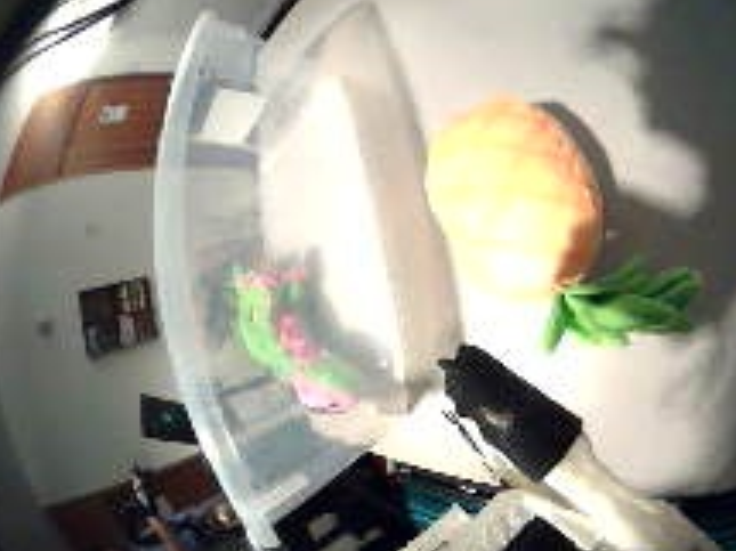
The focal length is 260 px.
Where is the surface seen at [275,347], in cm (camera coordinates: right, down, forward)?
(-5.5, 4.1, 14.6)

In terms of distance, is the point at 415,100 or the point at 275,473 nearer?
the point at 275,473

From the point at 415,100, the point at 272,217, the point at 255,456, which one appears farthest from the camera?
the point at 415,100

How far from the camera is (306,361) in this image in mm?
159

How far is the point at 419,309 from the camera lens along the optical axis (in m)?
0.223

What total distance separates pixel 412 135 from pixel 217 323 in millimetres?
209

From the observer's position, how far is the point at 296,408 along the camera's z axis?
0.144m

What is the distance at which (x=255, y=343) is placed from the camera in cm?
13.7

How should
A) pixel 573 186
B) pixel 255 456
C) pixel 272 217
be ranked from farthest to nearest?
pixel 272 217
pixel 255 456
pixel 573 186

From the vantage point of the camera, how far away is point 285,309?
0.515ft

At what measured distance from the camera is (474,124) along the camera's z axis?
0.101 metres

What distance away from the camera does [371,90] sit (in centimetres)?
24.8

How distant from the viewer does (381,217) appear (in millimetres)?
248

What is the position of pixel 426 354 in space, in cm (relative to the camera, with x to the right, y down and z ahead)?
(5.2, 7.1, 22.1)

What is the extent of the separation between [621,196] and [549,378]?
130 millimetres

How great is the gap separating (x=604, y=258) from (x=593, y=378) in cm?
8.0

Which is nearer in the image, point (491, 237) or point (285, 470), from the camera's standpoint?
point (491, 237)

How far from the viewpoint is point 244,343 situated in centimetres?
13.3

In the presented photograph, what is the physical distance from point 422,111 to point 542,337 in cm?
20.7

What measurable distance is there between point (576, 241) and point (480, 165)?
0.156 feet

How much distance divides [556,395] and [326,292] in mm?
181

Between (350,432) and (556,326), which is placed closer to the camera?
(556,326)

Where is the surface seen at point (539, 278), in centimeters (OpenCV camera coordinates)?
(6.6, 0.0, 8.7)
